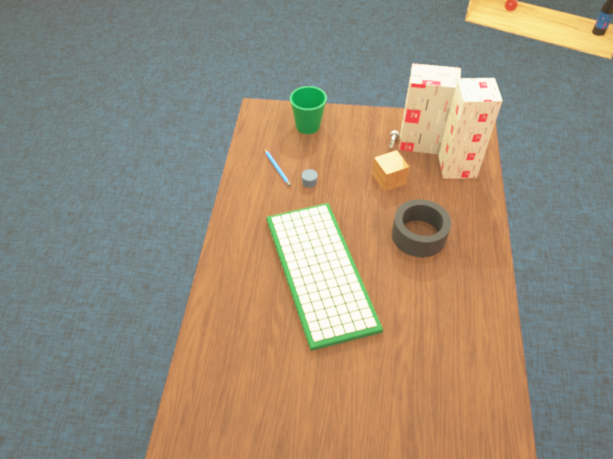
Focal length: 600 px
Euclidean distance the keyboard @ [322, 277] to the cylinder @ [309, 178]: 0.24 m
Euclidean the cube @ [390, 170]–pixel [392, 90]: 1.62 m
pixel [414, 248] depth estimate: 1.13 m
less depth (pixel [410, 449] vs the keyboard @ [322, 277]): Pixel [410, 449]
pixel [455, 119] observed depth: 1.17 m
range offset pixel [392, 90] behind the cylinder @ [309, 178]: 1.50 m
